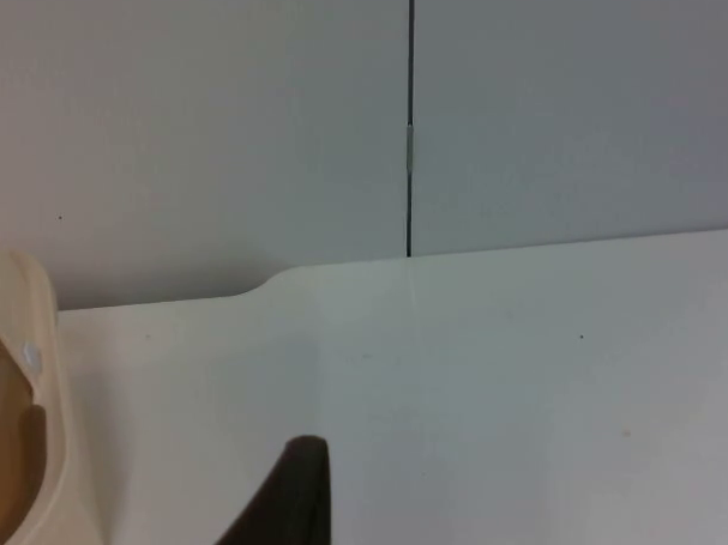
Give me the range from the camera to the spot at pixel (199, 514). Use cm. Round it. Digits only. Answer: 50
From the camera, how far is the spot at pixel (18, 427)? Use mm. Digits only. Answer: 385
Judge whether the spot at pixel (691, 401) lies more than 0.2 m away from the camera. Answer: Yes
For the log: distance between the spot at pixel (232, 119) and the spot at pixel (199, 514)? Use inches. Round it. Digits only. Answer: 11
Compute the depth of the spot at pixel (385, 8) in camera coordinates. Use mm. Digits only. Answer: 503
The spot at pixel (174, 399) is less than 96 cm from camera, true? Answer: Yes
